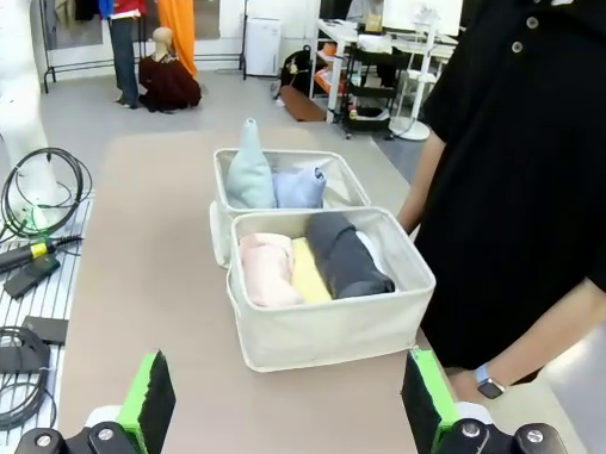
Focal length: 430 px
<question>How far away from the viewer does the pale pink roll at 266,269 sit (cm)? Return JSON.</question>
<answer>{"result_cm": 65.5}</answer>
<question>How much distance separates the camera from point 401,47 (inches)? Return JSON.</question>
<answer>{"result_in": 123.8}</answer>
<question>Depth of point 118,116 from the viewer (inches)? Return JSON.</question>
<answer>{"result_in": 131.7}</answer>
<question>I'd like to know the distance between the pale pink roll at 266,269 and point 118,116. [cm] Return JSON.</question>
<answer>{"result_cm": 323.8}</answer>
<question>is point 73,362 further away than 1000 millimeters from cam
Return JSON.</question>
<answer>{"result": false}</answer>
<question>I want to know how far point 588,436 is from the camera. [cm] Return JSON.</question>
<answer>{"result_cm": 141.7}</answer>
